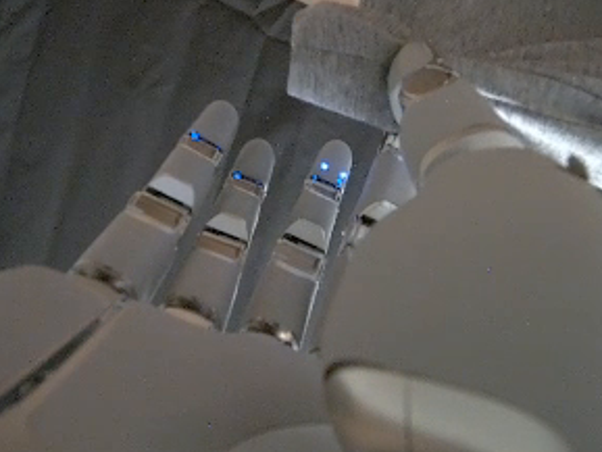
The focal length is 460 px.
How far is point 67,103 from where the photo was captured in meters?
0.73

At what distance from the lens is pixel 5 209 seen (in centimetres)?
77.0

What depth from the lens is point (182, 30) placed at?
0.71m

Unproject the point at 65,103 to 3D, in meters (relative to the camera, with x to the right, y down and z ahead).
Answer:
(-0.374, -0.181, 0.732)

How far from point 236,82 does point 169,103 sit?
11.1 cm

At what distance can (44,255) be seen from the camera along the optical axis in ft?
2.58

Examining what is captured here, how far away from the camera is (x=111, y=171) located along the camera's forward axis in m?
0.76

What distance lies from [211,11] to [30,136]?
0.35 metres

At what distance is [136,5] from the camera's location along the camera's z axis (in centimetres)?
70.1

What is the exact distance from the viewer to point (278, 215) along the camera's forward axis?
0.77 metres

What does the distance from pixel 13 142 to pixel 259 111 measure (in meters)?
0.40

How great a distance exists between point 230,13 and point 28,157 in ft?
1.28

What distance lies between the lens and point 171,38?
2.334 ft

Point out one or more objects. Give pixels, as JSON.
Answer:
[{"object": "shorts", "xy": [355, 42]}]

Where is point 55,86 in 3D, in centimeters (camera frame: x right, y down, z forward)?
(-38.7, -20.4, 72.7)
